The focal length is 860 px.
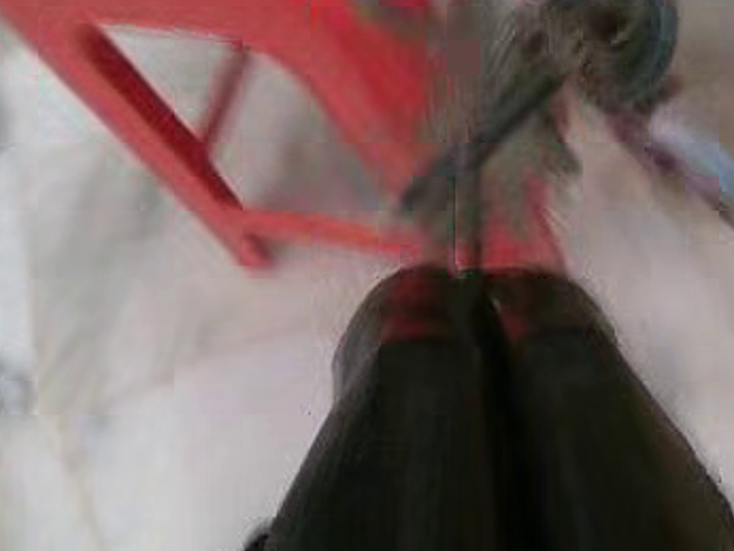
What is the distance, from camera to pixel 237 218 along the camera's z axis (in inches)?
29.12

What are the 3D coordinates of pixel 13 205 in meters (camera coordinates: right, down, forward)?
(-0.390, -0.080, 0.989)

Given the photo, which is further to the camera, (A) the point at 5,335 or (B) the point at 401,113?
(A) the point at 5,335

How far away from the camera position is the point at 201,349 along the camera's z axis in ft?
2.777

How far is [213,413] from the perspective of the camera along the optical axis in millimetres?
827

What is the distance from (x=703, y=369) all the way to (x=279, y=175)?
1.464ft

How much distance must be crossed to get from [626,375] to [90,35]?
519 mm

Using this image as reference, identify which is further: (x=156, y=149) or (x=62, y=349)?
(x=62, y=349)

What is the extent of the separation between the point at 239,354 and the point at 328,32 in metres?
0.472

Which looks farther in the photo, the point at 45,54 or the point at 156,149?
the point at 156,149

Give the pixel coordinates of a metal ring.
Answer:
(635,15)

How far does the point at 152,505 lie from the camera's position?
2.701 feet

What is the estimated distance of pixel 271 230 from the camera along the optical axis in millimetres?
744

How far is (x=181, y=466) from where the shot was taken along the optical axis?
82.3cm

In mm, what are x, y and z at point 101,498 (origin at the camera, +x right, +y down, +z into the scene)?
(-248, 209, 845)

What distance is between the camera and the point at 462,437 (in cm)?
6.4

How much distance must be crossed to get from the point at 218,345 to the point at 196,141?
0.216 meters

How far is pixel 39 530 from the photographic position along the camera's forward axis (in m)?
0.861
